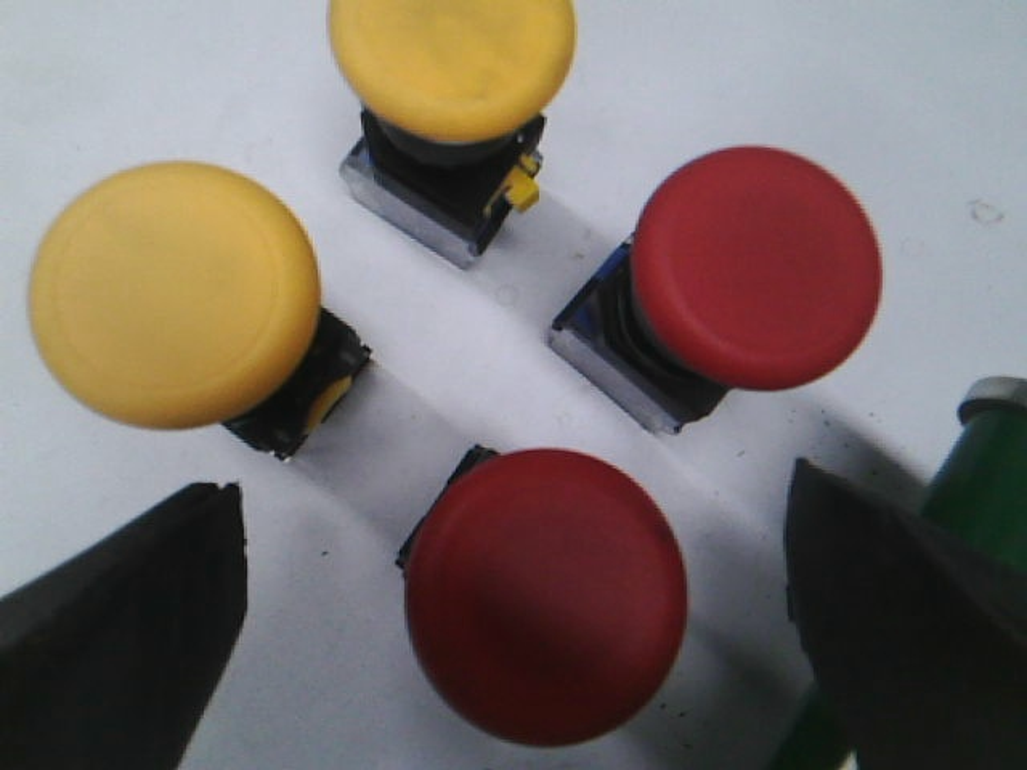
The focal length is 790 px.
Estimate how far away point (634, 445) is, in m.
0.187
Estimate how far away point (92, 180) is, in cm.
18.6
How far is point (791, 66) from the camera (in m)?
0.211
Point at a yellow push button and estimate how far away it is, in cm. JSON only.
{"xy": [177, 289], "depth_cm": 10.8}
